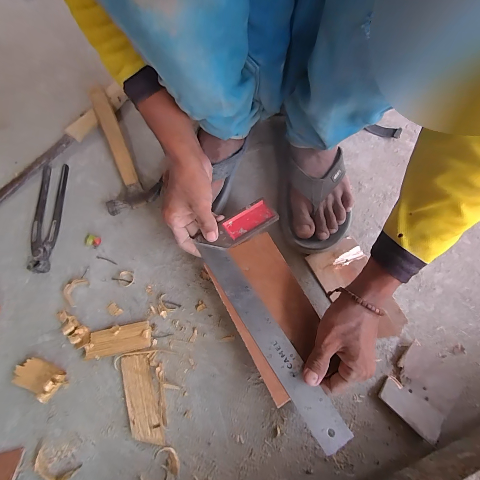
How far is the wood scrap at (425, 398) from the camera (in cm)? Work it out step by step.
Edge pixels: (459, 357), (420, 436)
True size ≈ 11.3 cm
Size in the image = √((459 - 420)² + (436 - 357)²) = 88 px
Focal length ≈ 260 px
Depth = focal length × true size / size in the image = 260 × 11.3 / 88 = 33.4 cm
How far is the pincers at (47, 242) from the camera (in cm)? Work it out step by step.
Edge pixels: (63, 164), (42, 273)
True size ≈ 18.0 cm
Size in the image = √((63 - 42)² + (273 - 164)²) = 111 px
Depth = focal length × true size / size in the image = 260 × 18.0 / 111 = 42.2 cm
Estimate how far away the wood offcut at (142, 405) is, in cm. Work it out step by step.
Edge pixels: (133, 355), (150, 444)
True size ≈ 11.6 cm
Size in the image = √((150 - 133)² + (444 - 355)²) = 91 px
Depth = focal length × true size / size in the image = 260 × 11.6 / 91 = 33.1 cm
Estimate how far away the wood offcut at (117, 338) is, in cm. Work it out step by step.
Edge pixels: (83, 347), (151, 334)
True size ≈ 9.5 cm
Size in the image = √((151 - 83)² + (347 - 334)²) = 69 px
Depth = focal length × true size / size in the image = 260 × 9.5 / 69 = 35.8 cm
